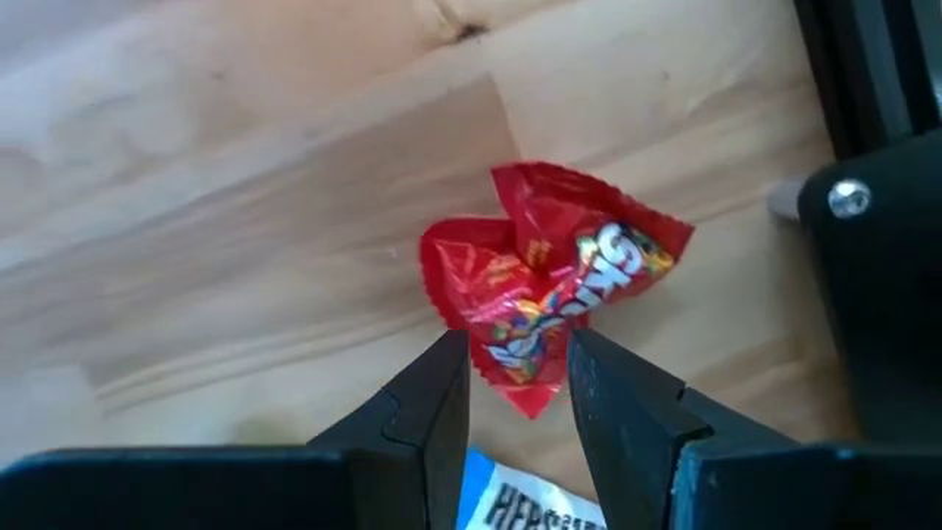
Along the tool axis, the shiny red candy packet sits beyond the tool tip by 1 inch.
